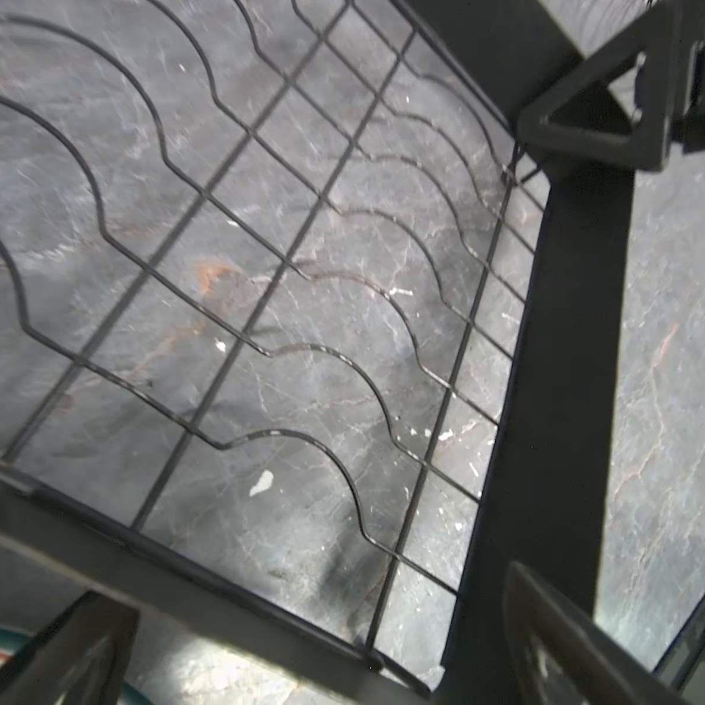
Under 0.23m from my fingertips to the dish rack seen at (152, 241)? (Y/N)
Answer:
Y.
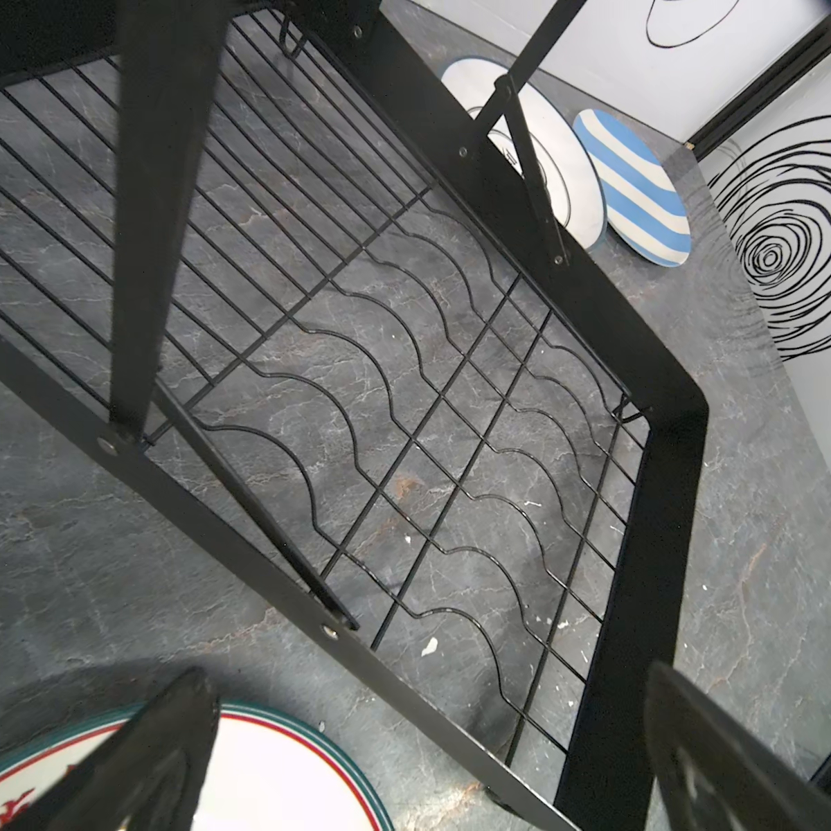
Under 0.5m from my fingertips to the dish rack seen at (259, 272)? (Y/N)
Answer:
Y.
